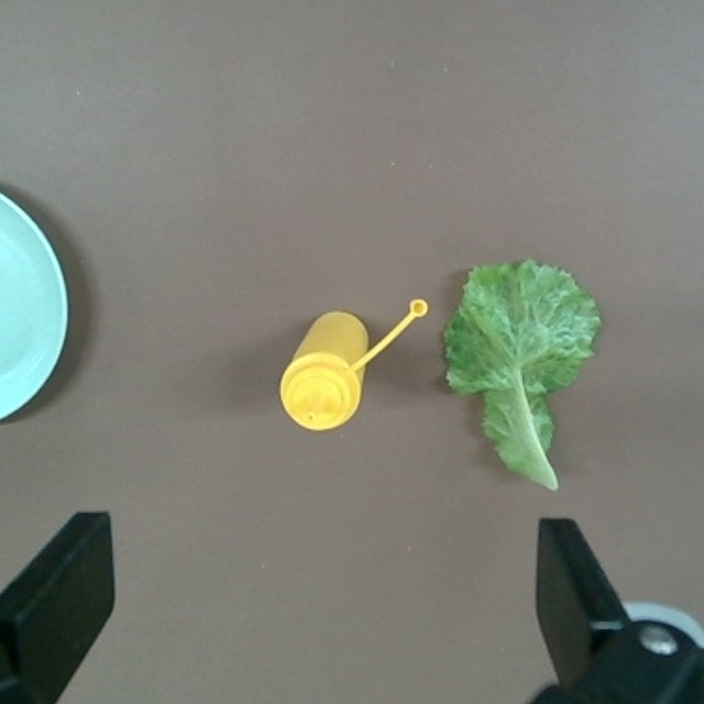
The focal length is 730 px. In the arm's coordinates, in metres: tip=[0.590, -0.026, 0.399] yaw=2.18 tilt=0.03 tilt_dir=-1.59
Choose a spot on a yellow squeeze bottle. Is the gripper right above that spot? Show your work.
Yellow squeeze bottle: pixel (322, 379)
Spot straight below the gripper: (372, 296)
Offset right in the image ~ -0.025 m
Offset up in the image ~ -0.027 m
Image right, in the arm's axes = (cos(yaw), sin(yaw)) = (cos(2.18), sin(2.18)) = (-0.572, 0.820)
Image up, in the arm's axes = (-sin(yaw), cos(yaw)) = (-0.820, -0.572)
Move = offset right * image right + offset up * image up = -0.025 * (-0.572, 0.820) + (-0.027) * (-0.820, -0.572) = (0.036, -0.005) m
Goal = tip + move = (0.590, -0.026) + (0.036, -0.005) = (0.626, -0.031) m
Length of the move = sqrt(0.036**2 + (-0.005)**2) = 0.036 m
Lined up (within 0.02 m)? 0.036 >= 0.02, so no
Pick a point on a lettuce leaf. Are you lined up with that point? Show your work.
Lettuce leaf: pixel (521, 328)
Spot straight below the gripper: (372, 296)
Offset right in the image ~ 0.113 m
Offset up in the image ~ -0.024 m
Image right, in the arm's axes = (cos(yaw), sin(yaw)) = (cos(2.18), sin(2.18)) = (-0.572, 0.820)
Image up, in the arm's axes = (-sin(yaw), cos(yaw)) = (-0.820, -0.572)
Move = offset right * image right + offset up * image up = 0.113 * (-0.572, 0.820) + (-0.024) * (-0.820, -0.572) = (-0.045, 0.106) m
Goal = tip + move = (0.590, -0.026) + (-0.045, 0.106) = (0.545, 0.080) m
Length of the move = sqrt((-0.045)**2 + 0.106**2) = 0.115 m
Lined up (within 0.02 m)? 0.115 >= 0.02, so no
